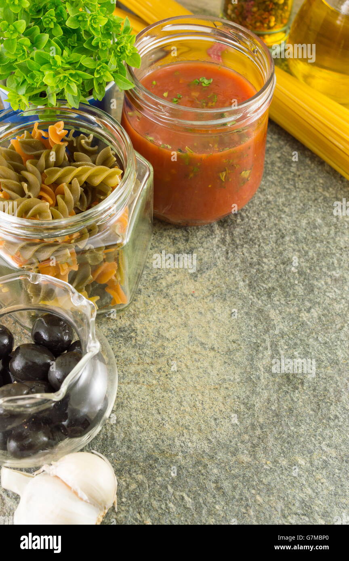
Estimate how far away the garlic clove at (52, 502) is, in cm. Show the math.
Edge pixels: (14, 514), (100, 514)
Real size ≈ 3.8 cm
Size in pixels = 100 - 14 = 86 px
Focal length ≈ 1090 px
Depth = focal length · real size / size in pixels = 1090 · 3.8 / 86 = 48.2 cm
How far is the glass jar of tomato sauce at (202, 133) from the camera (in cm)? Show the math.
Edge pixels: (198, 17), (198, 225)
Real size ≈ 10.5 cm
Size in pixels = 225 - 17 = 208 px
Depth = focal length · real size / size in pixels = 1090 · 10.5 / 208 = 55.0 cm
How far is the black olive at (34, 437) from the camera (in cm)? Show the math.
Edge pixels: (7, 450), (55, 432)
Real size ≈ 2.2 cm
Size in pixels = √((55 - 7)² + (450 - 432)²) = 51 px
Depth = focal length · real size / size in pixels = 1090 · 2.2 / 51 = 47.0 cm
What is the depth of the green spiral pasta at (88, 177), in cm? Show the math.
Edge pixels: (44, 172), (121, 175)
Real size ≈ 3.6 cm
Size in pixels = √((121 - 44)² + (175 - 172)²) = 77 px
Depth = focal length · real size / size in pixels = 1090 · 3.6 / 77 = 51.0 cm
